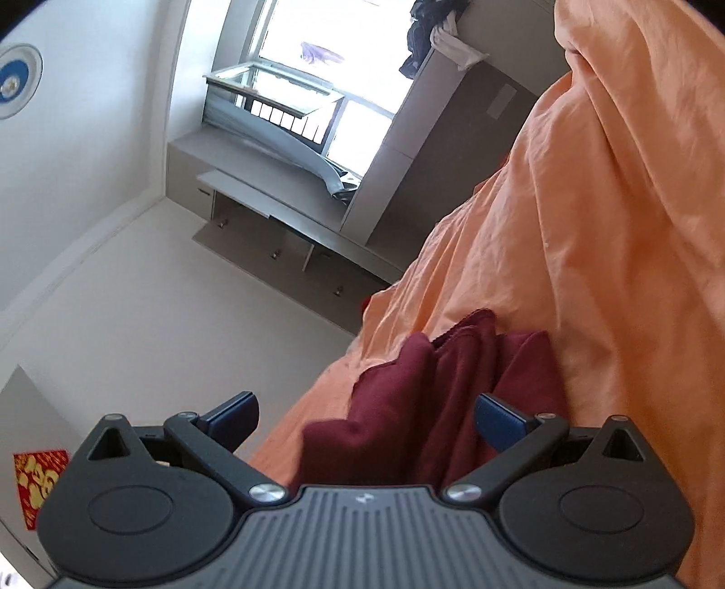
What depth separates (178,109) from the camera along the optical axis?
190.4 cm

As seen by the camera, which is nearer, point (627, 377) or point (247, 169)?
point (627, 377)

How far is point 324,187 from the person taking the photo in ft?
7.823

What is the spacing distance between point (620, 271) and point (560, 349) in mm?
65

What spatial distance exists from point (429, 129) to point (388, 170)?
0.352 meters

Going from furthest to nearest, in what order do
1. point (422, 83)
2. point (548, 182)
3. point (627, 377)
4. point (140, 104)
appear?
point (140, 104) > point (422, 83) > point (548, 182) > point (627, 377)

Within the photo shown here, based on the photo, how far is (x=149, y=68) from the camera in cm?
149.7

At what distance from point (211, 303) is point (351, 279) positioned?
3.666ft

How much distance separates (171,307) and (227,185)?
909 millimetres

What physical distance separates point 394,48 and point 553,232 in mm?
2531

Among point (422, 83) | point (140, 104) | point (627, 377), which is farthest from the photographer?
point (140, 104)

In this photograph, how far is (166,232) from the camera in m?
2.293

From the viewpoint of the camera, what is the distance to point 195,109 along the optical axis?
2100 millimetres

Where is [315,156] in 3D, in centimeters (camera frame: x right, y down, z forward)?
(-39.0, -118.4, 224.4)

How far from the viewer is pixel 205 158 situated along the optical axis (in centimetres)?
211.2

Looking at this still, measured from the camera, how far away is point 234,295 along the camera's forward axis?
226.3cm

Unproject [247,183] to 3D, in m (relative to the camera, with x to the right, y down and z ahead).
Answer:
(-0.846, -0.940, 2.113)

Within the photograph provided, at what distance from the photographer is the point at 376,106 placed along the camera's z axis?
2102 mm

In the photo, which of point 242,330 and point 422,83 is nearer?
point 422,83

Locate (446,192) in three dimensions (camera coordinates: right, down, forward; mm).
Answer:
(559, -905, 2256)

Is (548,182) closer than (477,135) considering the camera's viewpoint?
Yes

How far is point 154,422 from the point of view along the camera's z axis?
1608 mm

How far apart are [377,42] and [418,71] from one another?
3.351ft
